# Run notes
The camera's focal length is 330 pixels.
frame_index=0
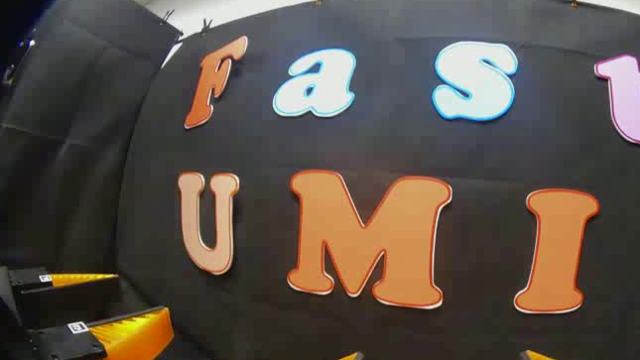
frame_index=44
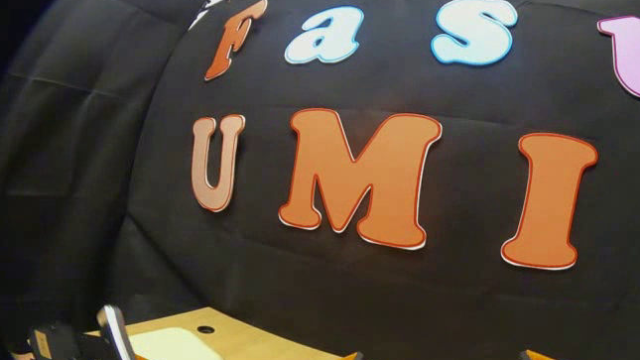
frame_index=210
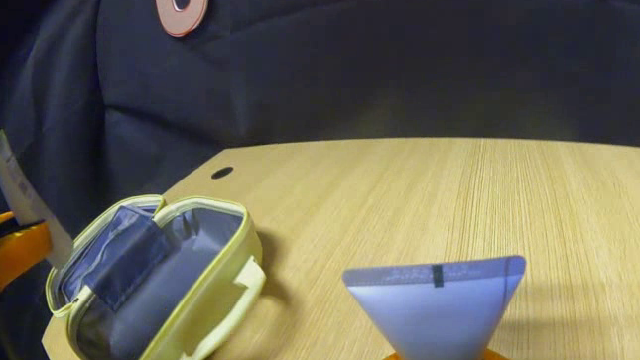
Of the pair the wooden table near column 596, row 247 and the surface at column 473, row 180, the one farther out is the surface at column 473, row 180.
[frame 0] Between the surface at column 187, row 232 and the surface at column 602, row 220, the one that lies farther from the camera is the surface at column 187, row 232.
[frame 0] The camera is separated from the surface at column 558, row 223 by 46.5 cm.
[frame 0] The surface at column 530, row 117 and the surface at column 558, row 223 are 23.9 cm apart.
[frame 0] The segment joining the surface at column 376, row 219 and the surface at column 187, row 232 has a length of 53.6 cm.
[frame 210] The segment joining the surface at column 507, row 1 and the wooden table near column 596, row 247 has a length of 42.4 cm.
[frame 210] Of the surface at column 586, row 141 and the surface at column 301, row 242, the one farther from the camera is the surface at column 586, row 141.
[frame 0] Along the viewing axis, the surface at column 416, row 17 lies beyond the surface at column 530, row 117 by 15.3 cm.
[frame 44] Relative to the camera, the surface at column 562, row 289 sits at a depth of 44.8 cm.
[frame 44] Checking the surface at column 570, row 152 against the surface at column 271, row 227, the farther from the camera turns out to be the surface at column 271, row 227.
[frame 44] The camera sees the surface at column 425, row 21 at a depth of 62.7 cm.
